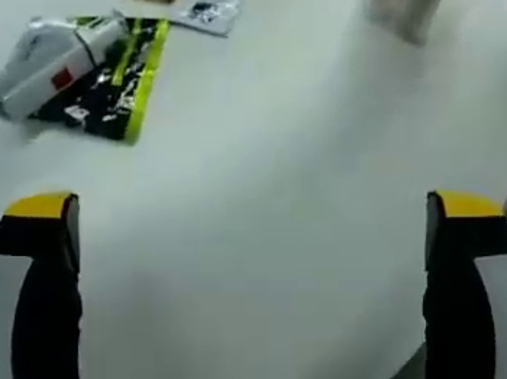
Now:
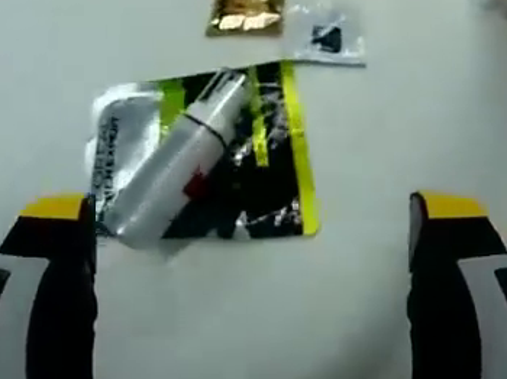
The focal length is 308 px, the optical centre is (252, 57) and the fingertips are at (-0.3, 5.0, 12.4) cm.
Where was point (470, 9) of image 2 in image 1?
[354, 19]
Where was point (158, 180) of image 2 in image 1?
[41, 70]
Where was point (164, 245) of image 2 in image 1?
[30, 121]
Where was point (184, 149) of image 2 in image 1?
[64, 55]
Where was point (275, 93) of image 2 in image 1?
[145, 38]
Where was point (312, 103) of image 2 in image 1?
[171, 53]
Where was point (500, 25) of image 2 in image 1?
[383, 37]
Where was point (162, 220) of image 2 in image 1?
[33, 100]
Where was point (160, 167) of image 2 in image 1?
[44, 62]
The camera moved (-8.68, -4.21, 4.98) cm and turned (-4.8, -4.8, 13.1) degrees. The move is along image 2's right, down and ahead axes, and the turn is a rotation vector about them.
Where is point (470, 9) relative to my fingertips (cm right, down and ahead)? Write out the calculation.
In image 1: (354, 19)
Lens distortion: too large to triangulate
Estimated depth ≈ 22.2 cm
Right of the camera ≈ 19.3 cm
Down from the camera ≈ -4.3 cm
Offset = (right, down, depth) - fingertips = (19.3, -4.3, 22.2) - (-0.3, 5.0, 12.4) = (19.6, -9.3, 9.8) cm
Between the fingers? no
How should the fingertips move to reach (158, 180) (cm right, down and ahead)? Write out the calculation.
In image 1: (41, 70)
Lens distortion: large, but it mostly cancels out here
Without the rotation = (41, 70) rotated by (4.8, 4.8, -13.1) degrees = (83, 86)
Shift in y = 86 - 180 = -94 px
Pixels from centre = 86 - 57 = 29 px
Depth = (focal length × move down - pixels from centre × move ahead) / shift = (308 × (-4.21) - 29 × 4.98) / (-94) = (-1296.68 - 144.42) / (-94) = -1441.1 / (-94) = 15.3 cm
Right of the camera ≈ -5.2 cm
Down from the camera ≈ 6.7 cm
Offset = (right, down, depth) - fingertips = (-5.2, 6.7, 15.3) - (-0.3, 5.0, 12.4) = (-4.9, 1.7, 2.9) cm
Between the fingers? no
